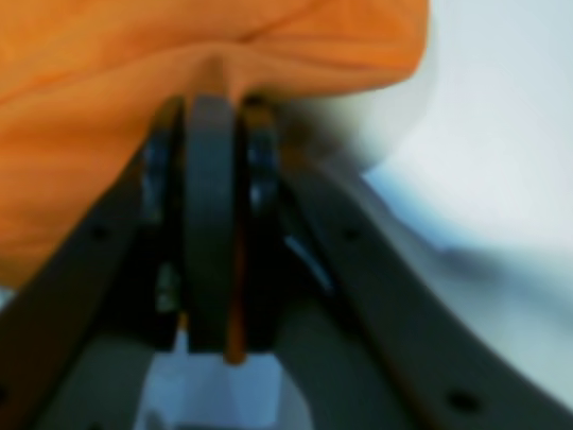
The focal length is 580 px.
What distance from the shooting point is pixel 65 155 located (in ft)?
0.426

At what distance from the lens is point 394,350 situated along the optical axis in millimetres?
65

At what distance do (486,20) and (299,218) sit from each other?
0.092 meters

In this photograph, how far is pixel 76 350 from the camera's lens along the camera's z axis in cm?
6.2

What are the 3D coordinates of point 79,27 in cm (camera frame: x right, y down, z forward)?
(-4.7, -4.3, 12.7)

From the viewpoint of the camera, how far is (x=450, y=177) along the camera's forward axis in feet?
0.509

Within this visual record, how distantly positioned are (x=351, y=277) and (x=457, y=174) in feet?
0.292

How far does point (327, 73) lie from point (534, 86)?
0.185ft

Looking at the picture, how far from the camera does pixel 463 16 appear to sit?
0.150 meters

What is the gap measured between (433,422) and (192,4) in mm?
103

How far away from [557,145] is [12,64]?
0.438ft

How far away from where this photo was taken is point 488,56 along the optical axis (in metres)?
0.151

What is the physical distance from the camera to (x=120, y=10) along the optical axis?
126mm

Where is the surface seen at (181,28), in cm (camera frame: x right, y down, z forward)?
(-2.4, -4.2, 12.7)

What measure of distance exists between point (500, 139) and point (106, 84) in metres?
0.098

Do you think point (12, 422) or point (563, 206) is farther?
point (563, 206)

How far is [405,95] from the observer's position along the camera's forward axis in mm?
153

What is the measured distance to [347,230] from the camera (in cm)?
8.6

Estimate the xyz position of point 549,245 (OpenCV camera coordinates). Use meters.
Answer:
(0.065, 0.007, 0.155)
